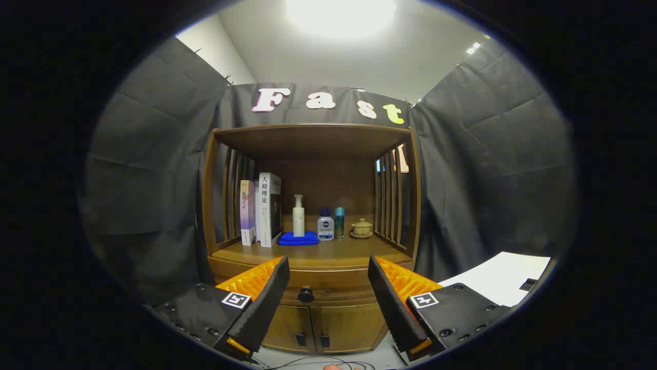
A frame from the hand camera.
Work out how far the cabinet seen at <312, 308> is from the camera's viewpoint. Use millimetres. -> 316 mm.
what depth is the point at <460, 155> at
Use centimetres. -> 90.3 cm.
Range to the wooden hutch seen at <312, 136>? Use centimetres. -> 45.3 cm.
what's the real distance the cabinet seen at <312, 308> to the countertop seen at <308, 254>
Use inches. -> 7.1 in.
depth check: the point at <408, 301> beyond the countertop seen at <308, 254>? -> Nope.
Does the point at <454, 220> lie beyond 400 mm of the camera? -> Yep.
